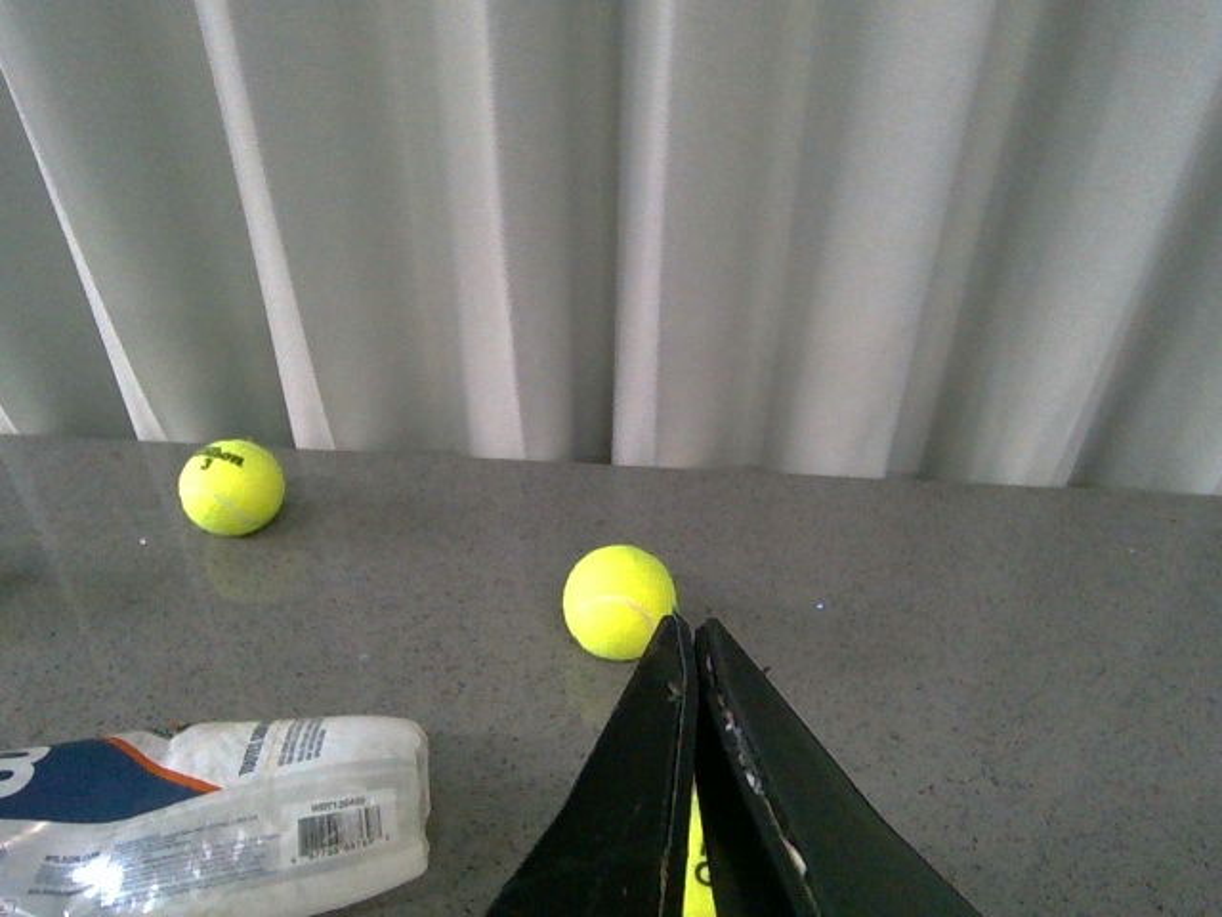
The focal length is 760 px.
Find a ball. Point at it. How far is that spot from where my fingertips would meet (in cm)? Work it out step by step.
Where the fingertips would meet: pixel (671, 638), depth: about 10.0 cm
Ball: pixel (231, 486), depth: about 53.1 cm
Forward = object depth - fingertip depth = 53.1 - 10.0 = 43.1 cm
Right of the fingertips: about -27.4 cm
Down from the fingertips: about -1.0 cm
Straight-line distance = sqrt(forward^2 + right^2 + down^2) = sqrt(43.1^2 + (-27.4)^2 + (-1.0)^2) = 51.1 cm
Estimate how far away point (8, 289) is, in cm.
62.1
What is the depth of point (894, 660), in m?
0.470
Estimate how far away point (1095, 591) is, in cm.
53.2
